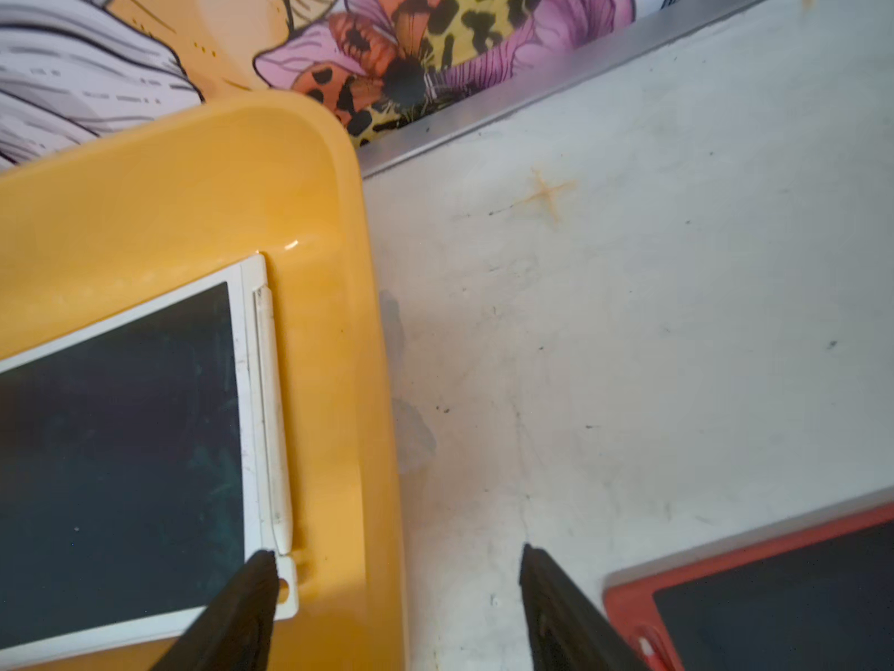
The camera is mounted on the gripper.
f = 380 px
Operator: Which way, and how far, should the hand shift sideways to be centered on the white-framed tablet? [centimeters]
Robot: left by 16.3 cm
Operator: tcp to the white-framed tablet along the approach axis, how far
[centimeters]
Robot: 7.4 cm
